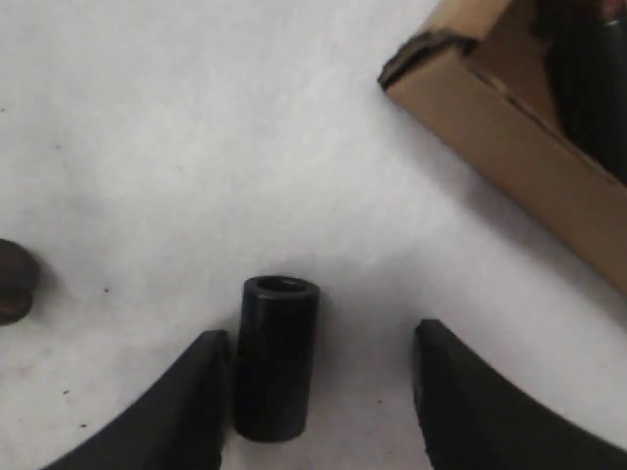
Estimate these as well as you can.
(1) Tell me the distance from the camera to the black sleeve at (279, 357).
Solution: 10.3 centimetres.
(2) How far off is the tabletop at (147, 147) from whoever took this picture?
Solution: 10.8 centimetres.
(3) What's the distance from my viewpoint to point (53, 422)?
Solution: 11.9 centimetres.
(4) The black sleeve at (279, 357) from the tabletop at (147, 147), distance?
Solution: 5.5 centimetres.
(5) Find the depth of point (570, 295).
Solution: 11.7 centimetres.
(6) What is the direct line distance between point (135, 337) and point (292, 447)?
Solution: 4.8 centimetres.
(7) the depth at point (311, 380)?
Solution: 11.9 centimetres.
